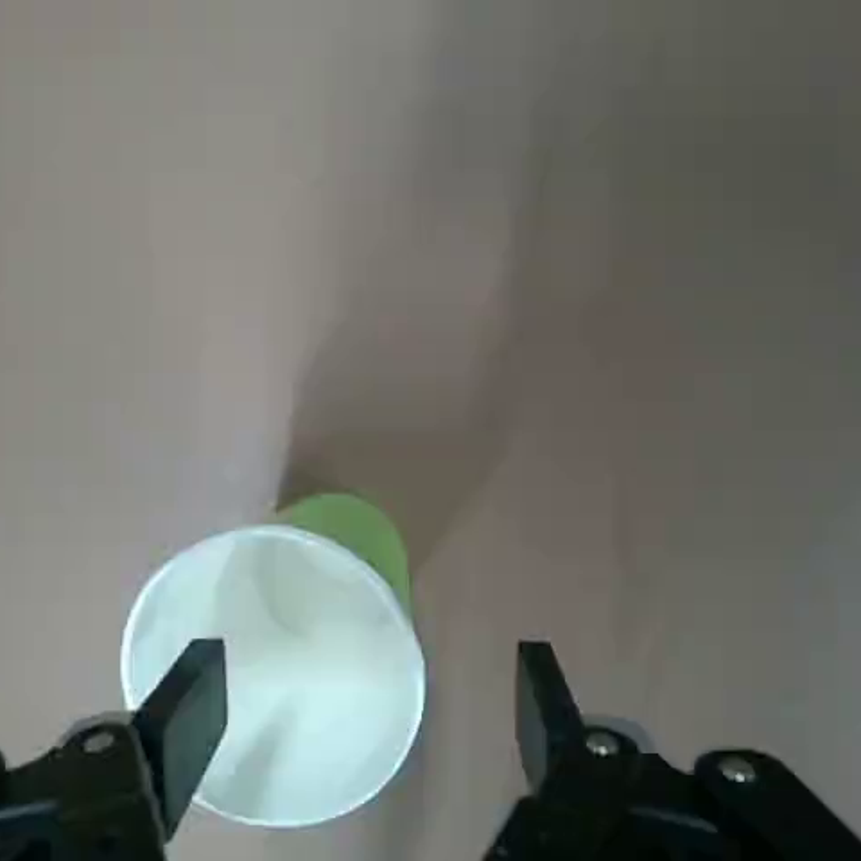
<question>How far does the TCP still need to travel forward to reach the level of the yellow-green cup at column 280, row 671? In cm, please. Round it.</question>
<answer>6</answer>
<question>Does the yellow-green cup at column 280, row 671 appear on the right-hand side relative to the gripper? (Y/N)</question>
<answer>N</answer>
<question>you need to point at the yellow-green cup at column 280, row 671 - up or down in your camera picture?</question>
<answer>down</answer>
